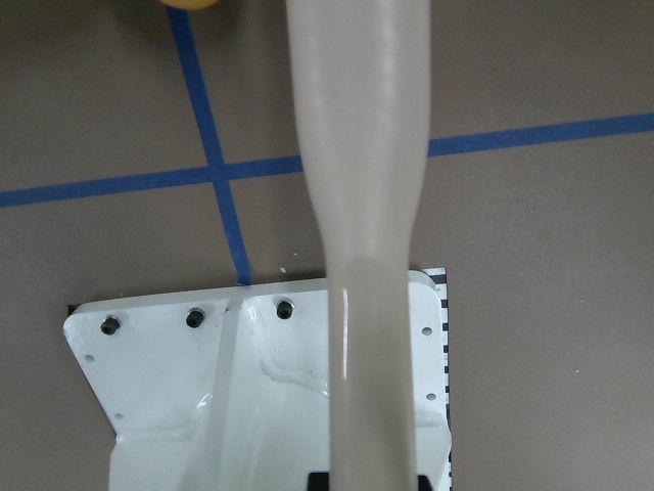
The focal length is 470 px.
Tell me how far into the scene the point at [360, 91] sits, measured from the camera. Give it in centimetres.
About 13.1 centimeters.
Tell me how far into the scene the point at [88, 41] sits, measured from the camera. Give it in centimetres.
About 24.7 centimeters.
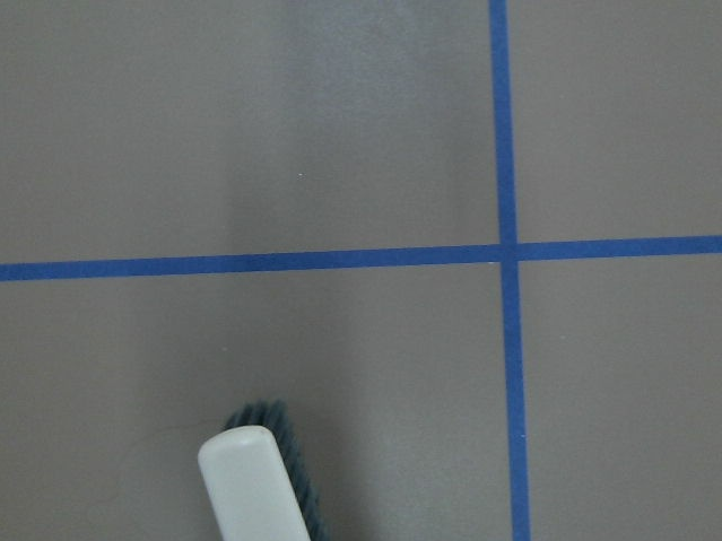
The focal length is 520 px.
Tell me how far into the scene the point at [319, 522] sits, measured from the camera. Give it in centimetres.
About 28.7 centimeters.
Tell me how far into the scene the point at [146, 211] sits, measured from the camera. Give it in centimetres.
About 30.1 centimeters.
